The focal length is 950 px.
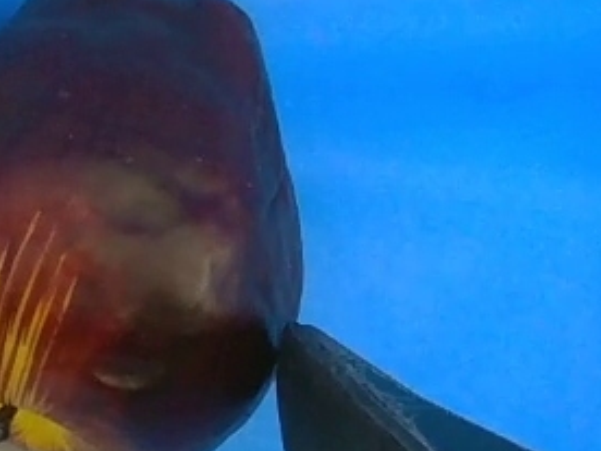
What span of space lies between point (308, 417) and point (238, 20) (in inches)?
2.50

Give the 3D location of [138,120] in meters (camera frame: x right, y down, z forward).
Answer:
(-0.023, -0.015, 0.130)

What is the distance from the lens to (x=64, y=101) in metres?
0.13

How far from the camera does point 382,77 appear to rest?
160 mm

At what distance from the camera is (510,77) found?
0.14 metres

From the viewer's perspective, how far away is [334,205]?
0.571ft

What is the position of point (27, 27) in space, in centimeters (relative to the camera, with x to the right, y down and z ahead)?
(-4.1, -3.0, 13.9)

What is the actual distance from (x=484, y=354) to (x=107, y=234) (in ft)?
0.20

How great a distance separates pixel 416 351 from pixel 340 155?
0.126 ft

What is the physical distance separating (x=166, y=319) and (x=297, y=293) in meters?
0.03

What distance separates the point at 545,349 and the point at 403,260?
2.8 cm

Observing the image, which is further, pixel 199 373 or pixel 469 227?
pixel 469 227

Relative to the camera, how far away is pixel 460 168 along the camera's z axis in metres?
0.16

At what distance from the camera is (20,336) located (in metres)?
0.12

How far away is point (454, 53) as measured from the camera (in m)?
0.14

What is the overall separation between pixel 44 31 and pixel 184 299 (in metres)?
0.05

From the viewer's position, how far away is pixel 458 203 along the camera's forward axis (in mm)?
156

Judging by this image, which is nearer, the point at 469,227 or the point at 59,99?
the point at 59,99

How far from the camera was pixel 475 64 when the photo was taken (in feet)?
0.47

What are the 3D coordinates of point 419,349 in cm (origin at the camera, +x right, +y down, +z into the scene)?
(1.8, 2.0, 15.6)

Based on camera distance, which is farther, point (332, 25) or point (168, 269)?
point (332, 25)
